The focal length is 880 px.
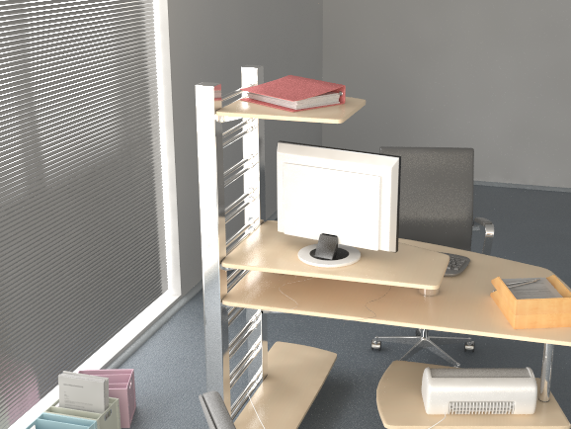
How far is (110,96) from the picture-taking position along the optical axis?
4349 millimetres

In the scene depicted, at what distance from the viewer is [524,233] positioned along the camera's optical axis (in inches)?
250

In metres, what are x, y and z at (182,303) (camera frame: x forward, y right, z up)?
(5.17, -0.60, -0.52)

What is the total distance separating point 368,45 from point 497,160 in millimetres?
1493

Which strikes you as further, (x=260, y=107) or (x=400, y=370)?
(x=400, y=370)

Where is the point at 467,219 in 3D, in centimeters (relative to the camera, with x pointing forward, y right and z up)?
(443, 93, -3)

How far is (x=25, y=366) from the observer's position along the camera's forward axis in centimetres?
386

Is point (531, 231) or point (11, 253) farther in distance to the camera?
point (531, 231)

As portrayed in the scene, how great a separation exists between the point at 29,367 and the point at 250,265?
122 cm

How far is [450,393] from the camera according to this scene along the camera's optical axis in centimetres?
338

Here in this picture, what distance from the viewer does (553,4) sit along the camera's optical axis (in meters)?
6.98

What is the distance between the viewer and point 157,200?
4957mm

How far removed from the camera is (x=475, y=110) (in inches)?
293

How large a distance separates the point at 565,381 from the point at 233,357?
1.68 m

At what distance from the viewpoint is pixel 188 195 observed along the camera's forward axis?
17.0 ft

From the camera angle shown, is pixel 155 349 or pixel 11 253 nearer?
pixel 11 253

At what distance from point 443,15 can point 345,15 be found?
85 centimetres

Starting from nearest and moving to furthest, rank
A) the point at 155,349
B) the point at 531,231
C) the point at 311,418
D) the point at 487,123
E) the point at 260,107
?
1. the point at 260,107
2. the point at 311,418
3. the point at 155,349
4. the point at 531,231
5. the point at 487,123

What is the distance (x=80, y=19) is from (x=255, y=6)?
2.14 m

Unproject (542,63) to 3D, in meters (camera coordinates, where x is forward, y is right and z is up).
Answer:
(7.15, 2.14, 1.25)

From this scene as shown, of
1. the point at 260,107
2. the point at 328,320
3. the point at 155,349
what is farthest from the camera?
the point at 328,320

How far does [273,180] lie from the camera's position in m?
6.68

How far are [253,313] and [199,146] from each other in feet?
3.25
